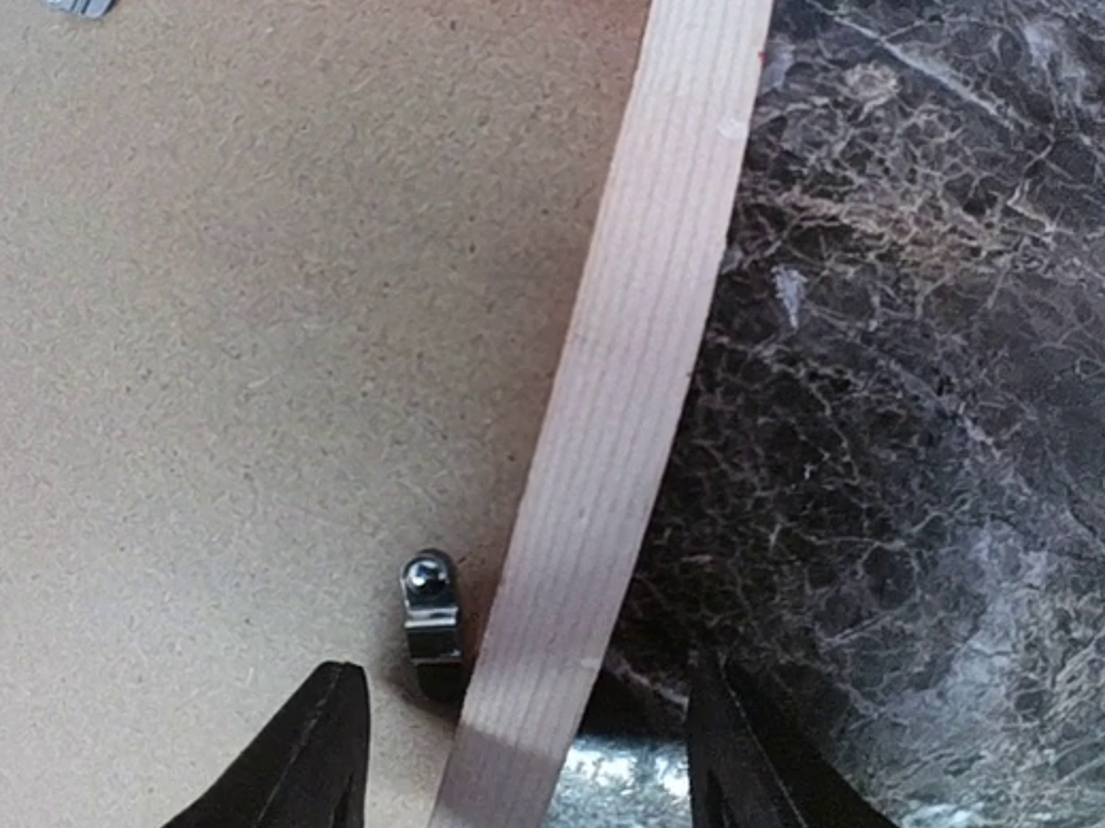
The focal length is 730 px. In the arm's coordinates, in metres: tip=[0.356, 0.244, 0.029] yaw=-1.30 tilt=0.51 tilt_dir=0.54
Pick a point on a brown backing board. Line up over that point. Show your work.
Brown backing board: at (226, 252)
Spot straight below the gripper: (534, 681)
Gap right in the image ~ -0.050 m
Gap up in the image ~ 0.066 m
Image right, in the arm's axes = (cos(yaw), sin(yaw)) = (cos(-1.30), sin(-1.30)) = (0.267, -0.964)
Image up, in the arm's axes = (-sin(yaw), cos(yaw)) = (0.964, 0.267)
Move = gap right * image right + gap up * image up = -0.050 * (0.267, -0.964) + 0.066 * (0.964, 0.267) = (0.050, 0.066) m
New position = tip + move = (0.356, 0.244) + (0.050, 0.066) = (0.406, 0.310) m
Length of the move = sqrt(0.050**2 + 0.066**2) = 0.083 m
Lined up already (within 0.02 m)? 0.083 >= 0.02, so no
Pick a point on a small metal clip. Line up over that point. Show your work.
Small metal clip: at (429, 575)
Spot straight below the gripper: (534, 681)
Gap right in the image ~ -0.015 m
Gap up in the image ~ 0.016 m
Image right, in the arm's axes = (cos(yaw), sin(yaw)) = (cos(-1.30), sin(-1.30)) = (0.267, -0.964)
Image up, in the arm's axes = (-sin(yaw), cos(yaw)) = (0.964, 0.267)
Move = gap right * image right + gap up * image up = -0.015 * (0.267, -0.964) + 0.016 * (0.964, 0.267) = (0.011, 0.019) m
New position = tip + move = (0.356, 0.244) + (0.011, 0.019) = (0.367, 0.263) m
Length of the move = sqrt(0.011**2 + 0.019**2) = 0.022 m
Lined up already (within 0.02 m)? 0.022 >= 0.02, so no
